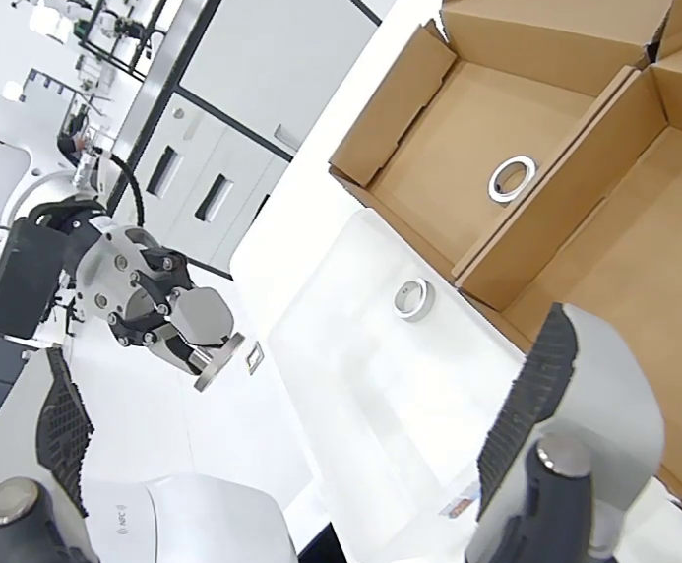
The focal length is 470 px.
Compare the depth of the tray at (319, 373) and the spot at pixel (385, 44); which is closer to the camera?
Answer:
the tray at (319, 373)
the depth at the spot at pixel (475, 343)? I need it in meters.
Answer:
0.454 meters
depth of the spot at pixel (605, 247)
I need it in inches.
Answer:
15.7 inches
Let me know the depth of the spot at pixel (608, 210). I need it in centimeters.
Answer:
41.1 centimeters
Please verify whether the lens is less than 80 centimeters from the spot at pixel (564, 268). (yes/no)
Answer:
yes
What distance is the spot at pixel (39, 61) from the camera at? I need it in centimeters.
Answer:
507.5 centimeters
